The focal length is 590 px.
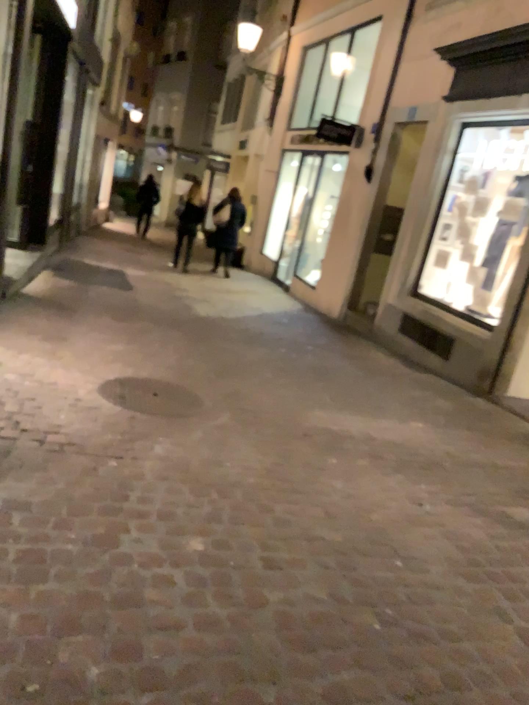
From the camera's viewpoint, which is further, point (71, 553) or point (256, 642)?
point (71, 553)

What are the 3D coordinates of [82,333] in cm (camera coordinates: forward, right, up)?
(463, -142, 9)

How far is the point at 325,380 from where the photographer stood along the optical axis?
4914mm

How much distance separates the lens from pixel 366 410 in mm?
4316

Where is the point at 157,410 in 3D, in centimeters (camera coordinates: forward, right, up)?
(343, -62, -38)

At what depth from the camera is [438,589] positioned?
221 centimetres

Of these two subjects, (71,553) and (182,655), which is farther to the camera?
(71,553)

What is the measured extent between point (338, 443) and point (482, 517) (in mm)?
933

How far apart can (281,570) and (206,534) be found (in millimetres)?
319

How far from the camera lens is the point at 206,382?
164 inches

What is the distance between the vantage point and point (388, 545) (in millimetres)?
2459

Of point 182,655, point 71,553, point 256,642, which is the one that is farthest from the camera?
point 71,553

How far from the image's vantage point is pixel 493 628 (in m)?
2.07

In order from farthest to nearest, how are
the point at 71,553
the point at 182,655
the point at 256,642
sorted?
the point at 71,553
the point at 256,642
the point at 182,655

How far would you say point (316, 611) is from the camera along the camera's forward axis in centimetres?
194

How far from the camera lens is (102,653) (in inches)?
62.7

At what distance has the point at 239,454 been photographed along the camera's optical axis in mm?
3076

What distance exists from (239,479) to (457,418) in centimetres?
236

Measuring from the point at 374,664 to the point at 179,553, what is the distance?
0.74m

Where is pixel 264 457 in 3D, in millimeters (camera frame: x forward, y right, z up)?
(3111, 5, -592)

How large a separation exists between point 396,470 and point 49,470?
1853 mm

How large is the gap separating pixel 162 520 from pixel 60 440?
0.77 m
